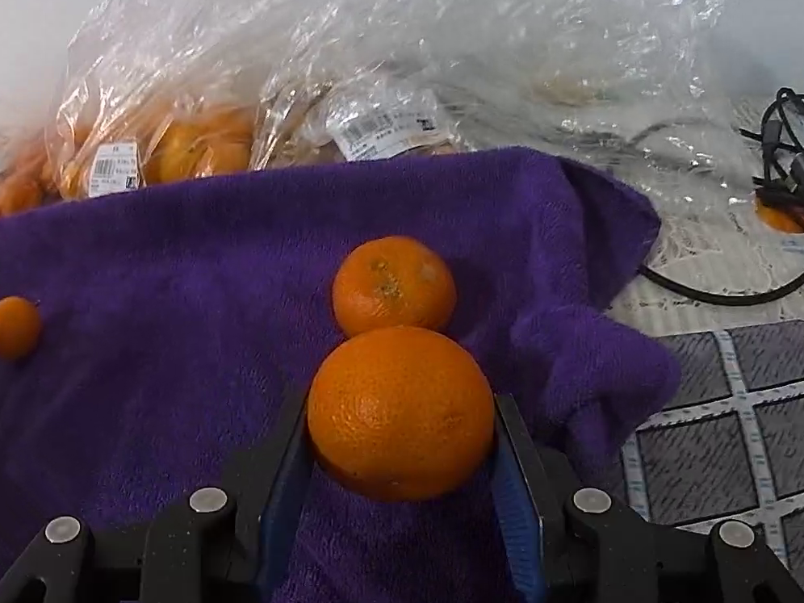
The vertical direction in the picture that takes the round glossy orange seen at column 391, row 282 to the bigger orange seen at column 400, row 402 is down.
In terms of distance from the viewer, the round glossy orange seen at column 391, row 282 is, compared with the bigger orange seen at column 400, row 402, farther.
